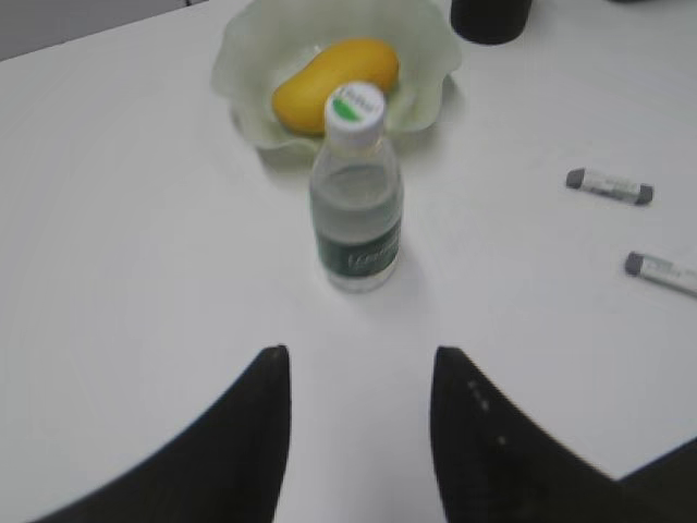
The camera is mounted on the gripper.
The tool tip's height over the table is 25.1 cm.
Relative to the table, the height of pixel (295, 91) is 4.5 cm.
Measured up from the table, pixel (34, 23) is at 2.7 cm.
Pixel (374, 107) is 17.0 cm above the table.
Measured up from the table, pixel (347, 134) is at 16.6 cm.
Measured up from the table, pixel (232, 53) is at 4.5 cm.
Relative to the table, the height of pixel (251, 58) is 3.1 cm.
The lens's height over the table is 37.3 cm.
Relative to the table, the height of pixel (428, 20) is 5.0 cm.
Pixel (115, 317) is 0.0 cm above the table.
